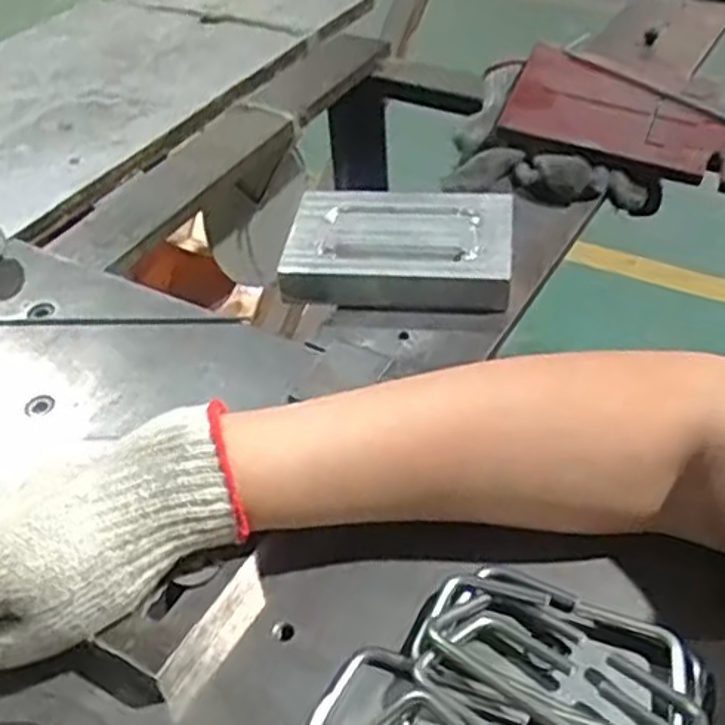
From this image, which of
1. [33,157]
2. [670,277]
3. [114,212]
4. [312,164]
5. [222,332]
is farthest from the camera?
[670,277]

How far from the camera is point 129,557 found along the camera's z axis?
1.060ft

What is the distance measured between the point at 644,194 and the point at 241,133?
35.3cm

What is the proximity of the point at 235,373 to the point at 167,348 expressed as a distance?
1.91 inches

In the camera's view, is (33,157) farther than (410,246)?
Yes

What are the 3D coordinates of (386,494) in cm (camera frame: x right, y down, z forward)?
(1.0, 5.7, 35.1)

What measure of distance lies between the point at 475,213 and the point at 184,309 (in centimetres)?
19.8

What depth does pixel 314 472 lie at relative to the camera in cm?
34.3

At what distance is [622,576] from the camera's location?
36.0cm

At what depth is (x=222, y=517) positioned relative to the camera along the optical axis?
33.2 centimetres

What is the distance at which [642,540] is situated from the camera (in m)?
0.366

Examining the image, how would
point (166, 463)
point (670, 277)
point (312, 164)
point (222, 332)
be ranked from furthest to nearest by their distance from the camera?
point (670, 277) → point (312, 164) → point (222, 332) → point (166, 463)

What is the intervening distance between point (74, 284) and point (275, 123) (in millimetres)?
287

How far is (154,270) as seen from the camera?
3.919ft

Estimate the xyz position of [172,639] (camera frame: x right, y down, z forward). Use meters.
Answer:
(-0.077, 0.113, 0.334)

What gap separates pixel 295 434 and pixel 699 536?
0.600ft

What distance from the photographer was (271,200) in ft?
2.757

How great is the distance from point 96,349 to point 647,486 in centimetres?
32.6

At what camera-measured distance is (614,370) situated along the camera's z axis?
0.361 m

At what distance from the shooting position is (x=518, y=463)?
346 mm

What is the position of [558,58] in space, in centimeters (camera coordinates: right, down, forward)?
(17.8, -27.5, 74.0)

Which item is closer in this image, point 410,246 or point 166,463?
point 166,463
